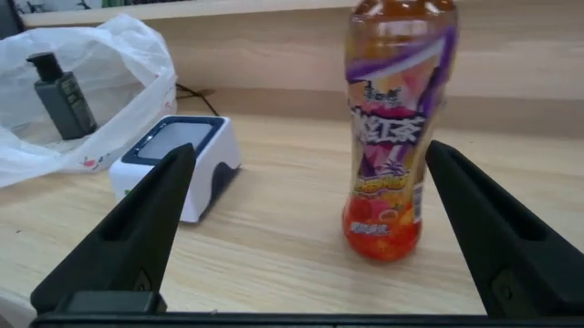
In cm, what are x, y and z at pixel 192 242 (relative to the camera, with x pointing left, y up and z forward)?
(9.1, -7.4, 28.2)

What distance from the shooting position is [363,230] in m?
0.230

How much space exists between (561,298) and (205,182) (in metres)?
0.275

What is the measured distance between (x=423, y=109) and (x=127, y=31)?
0.472 meters

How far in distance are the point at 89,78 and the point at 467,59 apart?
0.647 meters

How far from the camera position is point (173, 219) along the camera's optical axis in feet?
0.329

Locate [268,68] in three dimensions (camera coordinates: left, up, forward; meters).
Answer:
(0.042, 0.194, 0.605)

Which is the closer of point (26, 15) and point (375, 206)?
point (375, 206)

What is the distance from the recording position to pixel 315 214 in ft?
0.978

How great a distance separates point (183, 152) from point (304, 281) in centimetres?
16.7

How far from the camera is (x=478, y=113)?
1.424ft

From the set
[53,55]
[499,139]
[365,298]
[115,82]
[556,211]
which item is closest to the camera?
[365,298]

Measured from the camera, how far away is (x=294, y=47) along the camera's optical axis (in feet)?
1.836

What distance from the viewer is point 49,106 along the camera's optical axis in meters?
0.460

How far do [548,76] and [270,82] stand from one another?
461 millimetres

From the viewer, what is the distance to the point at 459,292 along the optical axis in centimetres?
21.9

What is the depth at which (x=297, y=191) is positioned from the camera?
0.330m

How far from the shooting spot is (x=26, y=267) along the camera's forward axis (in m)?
0.279

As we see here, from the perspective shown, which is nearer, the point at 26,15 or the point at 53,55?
the point at 53,55

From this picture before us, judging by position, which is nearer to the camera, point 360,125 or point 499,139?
point 360,125

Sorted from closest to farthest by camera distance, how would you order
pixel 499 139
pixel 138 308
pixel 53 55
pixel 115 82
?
pixel 138 308
pixel 499 139
pixel 53 55
pixel 115 82

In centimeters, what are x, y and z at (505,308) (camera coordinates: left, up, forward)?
(-5.5, -3.7, 7.7)

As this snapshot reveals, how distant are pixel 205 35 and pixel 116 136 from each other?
1.048ft
